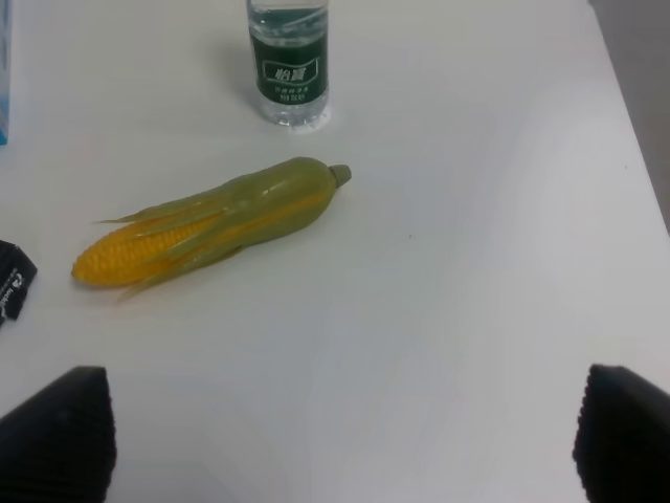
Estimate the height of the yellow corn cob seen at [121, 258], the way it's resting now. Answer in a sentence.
As it sits, the yellow corn cob seen at [121, 258] is 3.8 cm tall.
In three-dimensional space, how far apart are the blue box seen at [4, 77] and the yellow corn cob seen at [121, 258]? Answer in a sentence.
The vector from the blue box seen at [4, 77] to the yellow corn cob seen at [121, 258] has a length of 24.8 cm.
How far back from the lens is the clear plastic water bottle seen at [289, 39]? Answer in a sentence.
Relative to the camera, the clear plastic water bottle seen at [289, 39] sits at a depth of 45.9 cm.
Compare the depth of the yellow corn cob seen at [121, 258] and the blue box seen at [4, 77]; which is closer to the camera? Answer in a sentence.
Between the blue box seen at [4, 77] and the yellow corn cob seen at [121, 258], the nearer to the camera turns out to be the yellow corn cob.
